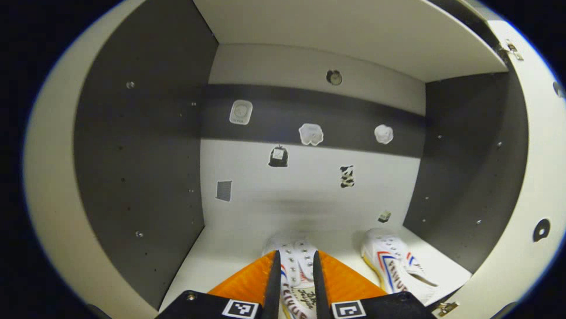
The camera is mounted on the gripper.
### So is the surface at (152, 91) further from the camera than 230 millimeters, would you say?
no

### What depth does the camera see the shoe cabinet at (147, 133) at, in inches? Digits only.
6.2

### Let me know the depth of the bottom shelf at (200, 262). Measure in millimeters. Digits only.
239

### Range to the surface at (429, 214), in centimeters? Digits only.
31.6

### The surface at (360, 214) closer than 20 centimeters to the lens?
no

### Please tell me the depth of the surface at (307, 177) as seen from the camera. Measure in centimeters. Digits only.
36.0

